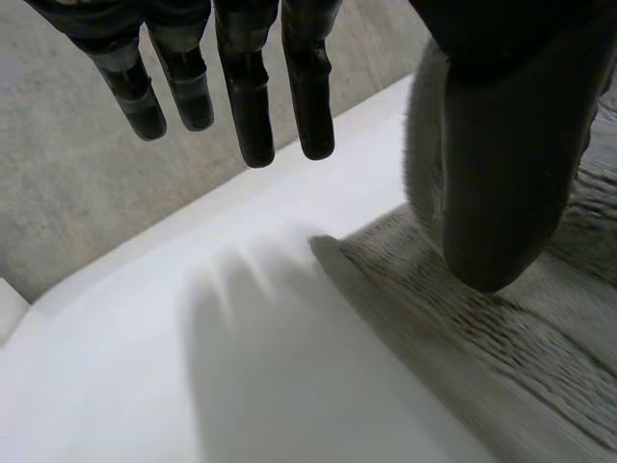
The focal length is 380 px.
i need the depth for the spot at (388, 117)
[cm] 44.1
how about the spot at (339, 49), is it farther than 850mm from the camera Nope.
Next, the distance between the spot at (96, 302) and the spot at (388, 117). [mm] 366
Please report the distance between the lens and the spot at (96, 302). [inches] 14.0
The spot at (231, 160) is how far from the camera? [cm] 52.5
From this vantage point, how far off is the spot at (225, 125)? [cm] 51.0
